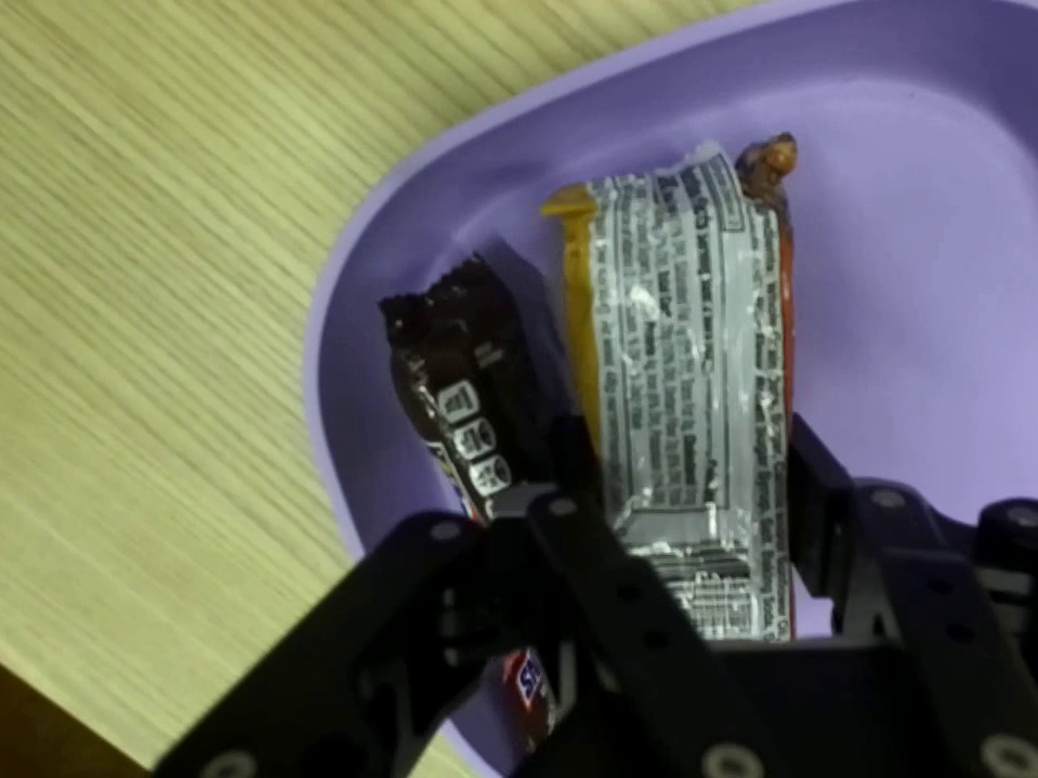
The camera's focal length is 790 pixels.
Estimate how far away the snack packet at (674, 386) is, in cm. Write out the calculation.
Real span ≈ 3.9 cm
Edge pixels: (576, 386), (789, 387)
Span in pixels = sqrt((789 - 576)^2 + (387 - 386)^2) = 213 px
Distance = focal length * real span / span in pixels = 790 * 3.9 / 213 = 14.5 cm
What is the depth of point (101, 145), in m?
0.188
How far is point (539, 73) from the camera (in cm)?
17.3
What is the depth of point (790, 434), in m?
0.151
